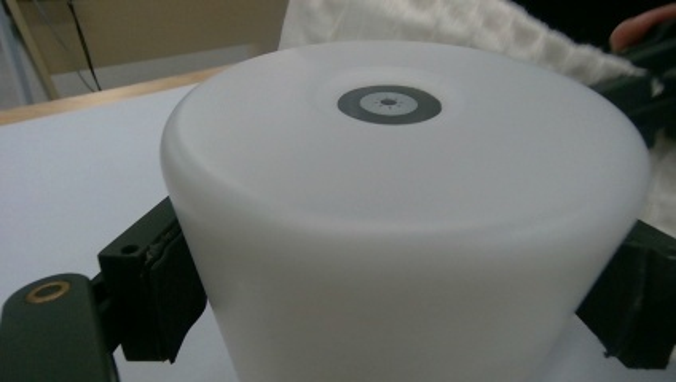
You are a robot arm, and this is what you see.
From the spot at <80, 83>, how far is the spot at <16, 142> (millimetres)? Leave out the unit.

1358

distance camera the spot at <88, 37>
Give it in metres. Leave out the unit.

1.277

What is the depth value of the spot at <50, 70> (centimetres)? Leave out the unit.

125.9

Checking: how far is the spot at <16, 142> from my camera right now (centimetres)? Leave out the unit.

27.2

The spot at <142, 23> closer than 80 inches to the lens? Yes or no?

Yes

